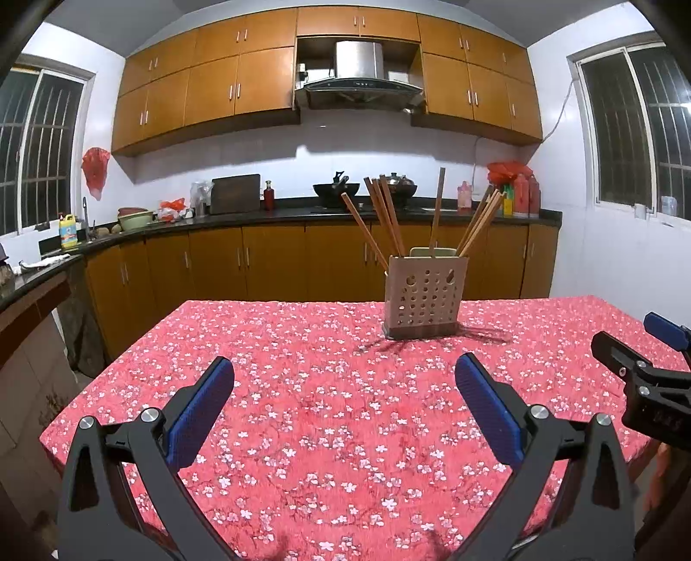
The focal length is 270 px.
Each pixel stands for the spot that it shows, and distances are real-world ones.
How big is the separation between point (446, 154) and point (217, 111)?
1.81 m

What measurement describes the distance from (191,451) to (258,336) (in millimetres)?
394

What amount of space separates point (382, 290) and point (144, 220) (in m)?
1.95

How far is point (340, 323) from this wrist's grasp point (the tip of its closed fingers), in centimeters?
36.9

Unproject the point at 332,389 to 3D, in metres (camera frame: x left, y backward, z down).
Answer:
(0.015, -0.317, 0.138)

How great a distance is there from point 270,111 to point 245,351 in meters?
1.69

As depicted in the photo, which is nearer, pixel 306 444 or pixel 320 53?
pixel 306 444

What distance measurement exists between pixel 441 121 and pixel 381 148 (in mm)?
536

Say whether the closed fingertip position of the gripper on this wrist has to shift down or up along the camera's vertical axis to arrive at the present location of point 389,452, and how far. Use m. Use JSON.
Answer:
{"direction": "down", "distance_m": 0.135}

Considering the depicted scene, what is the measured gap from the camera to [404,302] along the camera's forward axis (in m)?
0.42

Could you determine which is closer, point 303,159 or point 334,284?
point 334,284

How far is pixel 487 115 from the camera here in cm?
151.6

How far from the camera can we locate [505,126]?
1.54 metres

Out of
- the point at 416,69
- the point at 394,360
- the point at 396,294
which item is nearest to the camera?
the point at 394,360

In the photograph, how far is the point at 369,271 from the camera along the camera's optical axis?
1597 mm

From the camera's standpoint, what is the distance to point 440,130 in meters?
1.88

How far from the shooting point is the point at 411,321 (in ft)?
1.42

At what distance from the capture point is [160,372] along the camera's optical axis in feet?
1.02

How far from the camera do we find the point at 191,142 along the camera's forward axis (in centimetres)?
178.2

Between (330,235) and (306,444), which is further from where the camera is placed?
(330,235)

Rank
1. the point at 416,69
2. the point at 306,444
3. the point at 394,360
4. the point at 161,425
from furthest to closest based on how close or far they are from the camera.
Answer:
the point at 416,69 → the point at 394,360 → the point at 306,444 → the point at 161,425

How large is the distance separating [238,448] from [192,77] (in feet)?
7.31

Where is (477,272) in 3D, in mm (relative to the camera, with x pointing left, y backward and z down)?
(-901, -1650, -49)

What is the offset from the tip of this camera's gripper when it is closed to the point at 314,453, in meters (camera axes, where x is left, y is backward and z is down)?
(0.029, -0.089, 0.135)

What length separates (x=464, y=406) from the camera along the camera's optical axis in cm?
27.2

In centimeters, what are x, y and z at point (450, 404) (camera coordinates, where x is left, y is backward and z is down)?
(-12.7, -28.0, 15.1)

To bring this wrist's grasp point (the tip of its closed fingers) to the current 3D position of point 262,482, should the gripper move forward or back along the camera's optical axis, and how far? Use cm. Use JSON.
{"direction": "forward", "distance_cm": 4.9}
